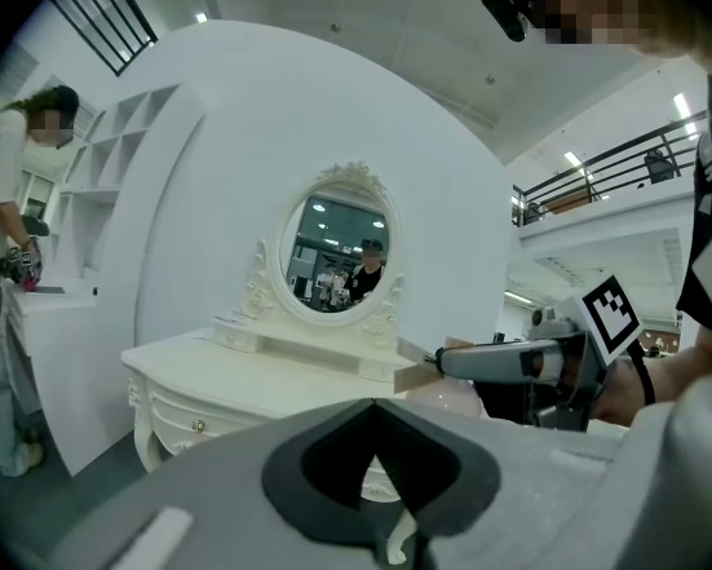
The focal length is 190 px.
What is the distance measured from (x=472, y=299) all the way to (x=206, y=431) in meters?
1.10

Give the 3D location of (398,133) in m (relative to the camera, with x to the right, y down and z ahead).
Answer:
(0.200, -0.765, 0.844)

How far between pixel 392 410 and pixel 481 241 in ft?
3.47

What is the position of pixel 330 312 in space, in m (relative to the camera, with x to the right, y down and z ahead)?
(-0.108, 0.112, 0.804)

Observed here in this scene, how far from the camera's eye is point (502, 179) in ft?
3.07

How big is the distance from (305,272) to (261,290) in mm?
192

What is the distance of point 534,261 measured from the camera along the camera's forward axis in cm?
255.3

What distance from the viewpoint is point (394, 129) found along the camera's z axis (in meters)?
0.84

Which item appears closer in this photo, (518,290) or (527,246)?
(527,246)

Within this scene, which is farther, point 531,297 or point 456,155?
point 531,297

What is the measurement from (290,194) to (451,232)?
0.74 m

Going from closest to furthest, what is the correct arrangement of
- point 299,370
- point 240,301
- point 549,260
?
point 299,370 → point 240,301 → point 549,260

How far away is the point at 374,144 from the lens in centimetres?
82.1

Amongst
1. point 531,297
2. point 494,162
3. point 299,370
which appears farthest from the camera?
point 531,297

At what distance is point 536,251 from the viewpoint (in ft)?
7.55

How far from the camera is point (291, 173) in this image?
0.78 meters

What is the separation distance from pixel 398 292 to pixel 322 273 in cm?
32.8

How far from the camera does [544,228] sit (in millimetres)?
2097

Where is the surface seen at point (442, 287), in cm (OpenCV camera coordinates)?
(39.4, 0.8, 83.8)

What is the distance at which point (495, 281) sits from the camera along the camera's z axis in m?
0.89

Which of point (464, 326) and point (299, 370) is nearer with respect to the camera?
point (299, 370)

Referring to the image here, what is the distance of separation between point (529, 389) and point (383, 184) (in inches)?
34.37

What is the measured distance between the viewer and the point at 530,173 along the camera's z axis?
284.1 cm
